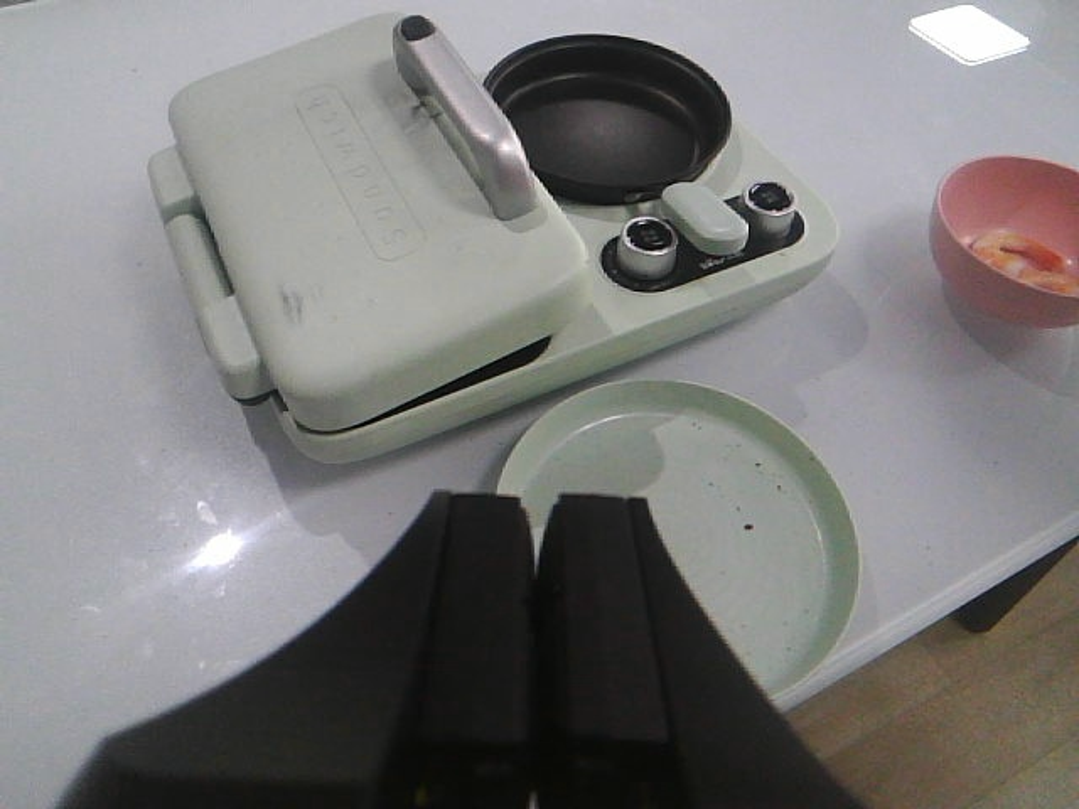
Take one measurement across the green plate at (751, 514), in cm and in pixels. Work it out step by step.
Actual span: about 18.1 cm
Edge pixels: (554, 408), (850, 610)
Span in the image = sqrt((850 - 554)^2 + (610 - 408)^2) = 358 px
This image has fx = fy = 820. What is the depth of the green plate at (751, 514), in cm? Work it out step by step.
Depth = focal length * actual span / span in the image = 820 * 18.1 / 358 = 41.5 cm
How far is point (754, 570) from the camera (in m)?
0.426
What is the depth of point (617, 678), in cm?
7.8
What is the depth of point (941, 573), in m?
0.434
